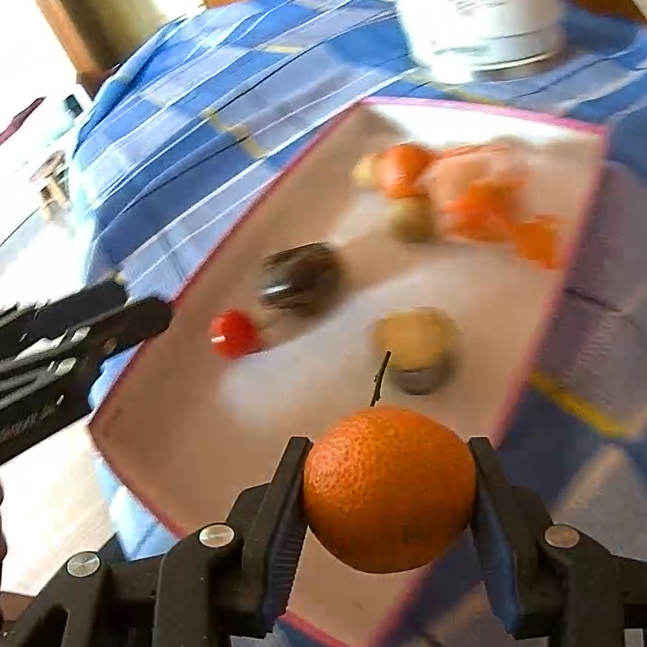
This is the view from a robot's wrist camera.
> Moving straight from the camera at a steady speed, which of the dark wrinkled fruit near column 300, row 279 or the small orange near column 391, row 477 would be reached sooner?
The small orange
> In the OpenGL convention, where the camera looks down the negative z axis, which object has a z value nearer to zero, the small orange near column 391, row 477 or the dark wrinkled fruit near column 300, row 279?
The small orange
